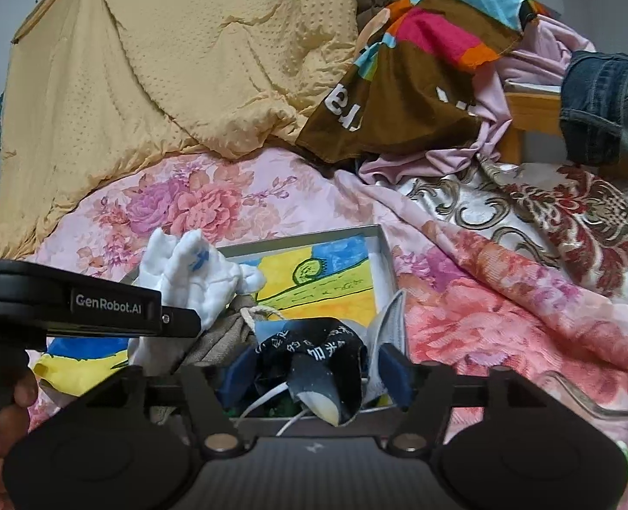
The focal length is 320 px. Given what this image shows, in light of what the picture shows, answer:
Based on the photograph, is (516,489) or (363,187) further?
(363,187)

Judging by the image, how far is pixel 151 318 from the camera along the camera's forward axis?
0.122 meters

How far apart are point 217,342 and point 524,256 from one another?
26.6 cm

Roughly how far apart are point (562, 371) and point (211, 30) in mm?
1041

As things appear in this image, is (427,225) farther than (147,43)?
No

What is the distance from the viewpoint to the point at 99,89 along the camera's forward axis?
63.5 centimetres

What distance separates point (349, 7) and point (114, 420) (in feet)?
2.485

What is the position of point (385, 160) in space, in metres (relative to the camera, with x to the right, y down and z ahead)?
(0.105, -0.142, 0.456)

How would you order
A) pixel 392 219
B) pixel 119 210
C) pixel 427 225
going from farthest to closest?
pixel 119 210 → pixel 392 219 → pixel 427 225

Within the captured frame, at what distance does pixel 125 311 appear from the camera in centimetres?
10.6

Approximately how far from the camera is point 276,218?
1.578 feet

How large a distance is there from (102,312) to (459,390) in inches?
4.63

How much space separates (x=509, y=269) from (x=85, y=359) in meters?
0.437

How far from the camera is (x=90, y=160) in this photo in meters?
0.583

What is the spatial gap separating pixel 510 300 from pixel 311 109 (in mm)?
511

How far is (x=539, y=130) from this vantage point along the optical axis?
339 mm

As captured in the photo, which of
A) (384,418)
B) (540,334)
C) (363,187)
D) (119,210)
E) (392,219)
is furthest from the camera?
(119,210)

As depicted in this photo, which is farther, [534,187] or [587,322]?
[534,187]

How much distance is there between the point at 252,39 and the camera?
0.735 metres

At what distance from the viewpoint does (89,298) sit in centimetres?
8.9

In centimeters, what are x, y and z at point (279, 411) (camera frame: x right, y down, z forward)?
(-1.8, 8.2, 15.3)

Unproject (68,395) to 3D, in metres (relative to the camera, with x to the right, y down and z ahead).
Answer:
(-0.223, 0.124, 0.205)

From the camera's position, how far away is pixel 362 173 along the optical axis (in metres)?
0.487
